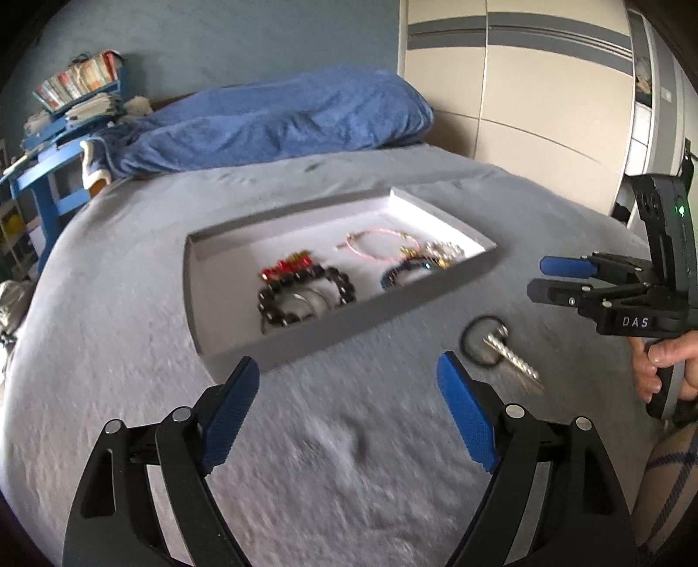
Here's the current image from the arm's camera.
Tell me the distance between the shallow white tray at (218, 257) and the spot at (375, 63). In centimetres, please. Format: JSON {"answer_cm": 201.9}
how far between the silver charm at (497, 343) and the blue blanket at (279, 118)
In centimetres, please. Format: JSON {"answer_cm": 97.5}
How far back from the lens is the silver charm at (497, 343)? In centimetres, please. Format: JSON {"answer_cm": 19.1}
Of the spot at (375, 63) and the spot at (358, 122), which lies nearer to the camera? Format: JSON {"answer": "spot at (358, 122)"}
